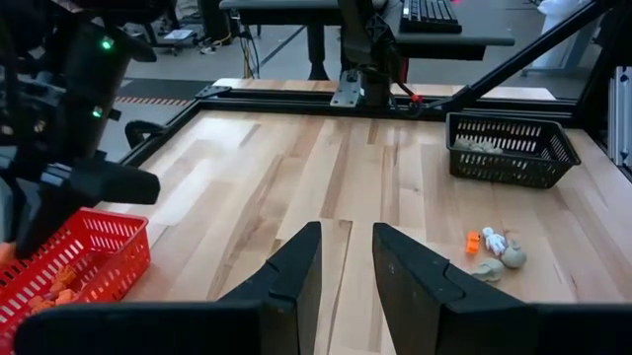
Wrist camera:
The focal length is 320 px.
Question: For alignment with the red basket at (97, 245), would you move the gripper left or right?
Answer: left

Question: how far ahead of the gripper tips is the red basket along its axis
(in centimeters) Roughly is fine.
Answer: 22 centimeters

